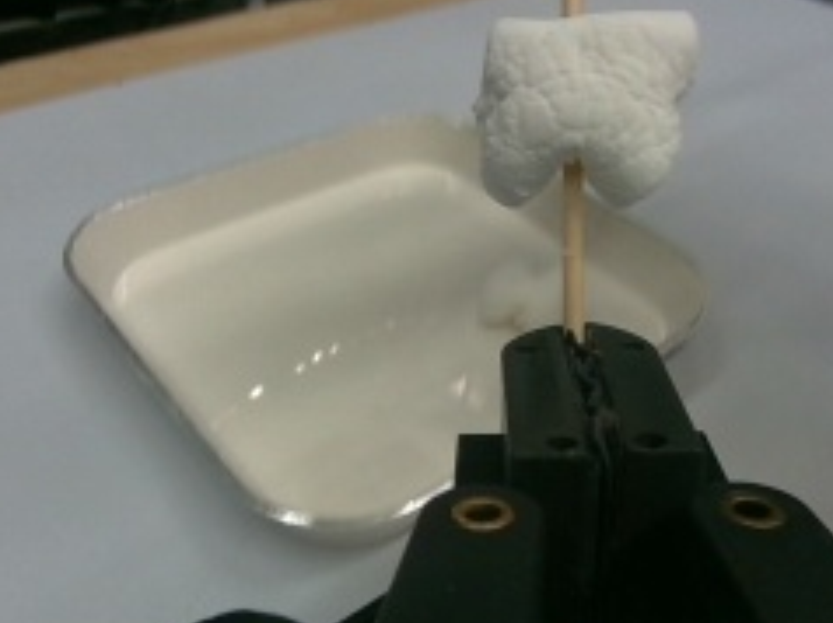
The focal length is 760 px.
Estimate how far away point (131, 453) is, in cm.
19.3
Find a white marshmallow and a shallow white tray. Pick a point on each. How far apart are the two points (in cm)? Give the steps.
White marshmallow: at (589, 75), depth ≈ 11.0 cm
Shallow white tray: at (285, 278), depth ≈ 24.4 cm
Offset in the image plane ≈ 8.3 cm
Depth offset = 24.4 - 11.0 = 13.4 cm
Straight-line distance = √(offset in the image plane² + depth offset²) = √(8.3² + 13.4²) = 15.8 cm
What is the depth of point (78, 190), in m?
0.275
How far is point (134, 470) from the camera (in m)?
0.189
